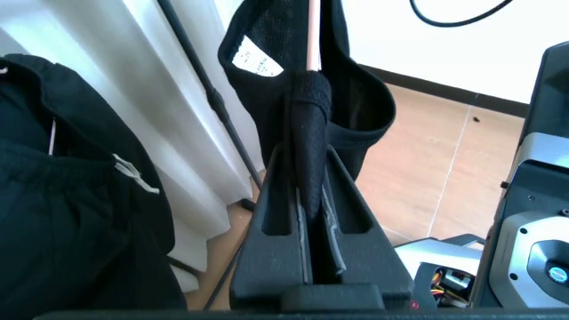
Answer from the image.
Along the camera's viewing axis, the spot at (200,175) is 110.2 cm out.
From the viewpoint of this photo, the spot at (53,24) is 54.4 cm away.
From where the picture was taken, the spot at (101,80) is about 65.1 cm away.
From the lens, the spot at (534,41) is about 112.8 cm away.
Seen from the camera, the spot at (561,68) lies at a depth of 45.7 cm.
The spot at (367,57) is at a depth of 159.6 cm.
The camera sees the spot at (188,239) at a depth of 114.7 cm.
